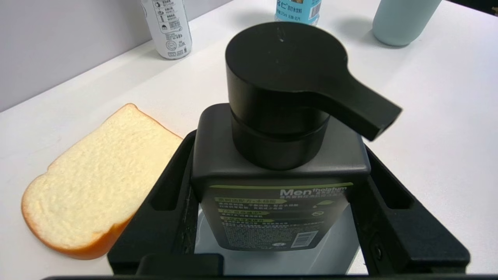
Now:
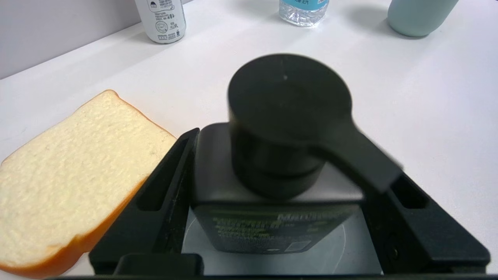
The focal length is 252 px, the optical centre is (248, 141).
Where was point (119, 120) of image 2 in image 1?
[141, 129]
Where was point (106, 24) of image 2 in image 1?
[121, 42]
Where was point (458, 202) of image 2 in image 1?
[427, 191]
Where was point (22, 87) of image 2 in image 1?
[53, 102]
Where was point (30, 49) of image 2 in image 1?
[59, 69]
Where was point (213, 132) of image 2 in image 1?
on the gripper
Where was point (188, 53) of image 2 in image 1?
[195, 67]
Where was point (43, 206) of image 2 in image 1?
[85, 202]
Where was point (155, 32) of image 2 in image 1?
[165, 50]
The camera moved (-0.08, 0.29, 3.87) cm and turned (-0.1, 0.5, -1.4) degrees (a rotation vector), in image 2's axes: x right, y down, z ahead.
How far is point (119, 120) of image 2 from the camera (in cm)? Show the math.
In image 1: (141, 129)
Lens distortion: small
Corrected for the turn = (141, 129) rotated by (0.1, -0.5, 1.4) degrees = (139, 126)
Shift in x = 139 - 119 = 20 px
Pixels from centre = 139 - 248 = -109 px
Depth = (focal length * move right - pixels from centre * move ahead) / shift = (252 * (-0.08) - (-109) * 3.87) / 20 = (-20.16 - (-421.83)) / 20 = 401.67 / 20 = 20.1 cm
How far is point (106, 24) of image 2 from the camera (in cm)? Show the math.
In image 1: (121, 42)
Lens distortion: small
Corrected for the turn = (121, 42) rotated by (0.1, -0.5, 1.4) degrees = (121, 38)
Shift in x = 121 - 106 = 15 px
Pixels from centre = 121 - 248 = -127 px
Depth = (focal length * move right - pixels from centre * move ahead) / shift = (252 * (-0.08) - (-127) * 3.87) / 15 = (-20.16 - (-491.49)) / 15 = 471.33 / 15 = 31.4 cm
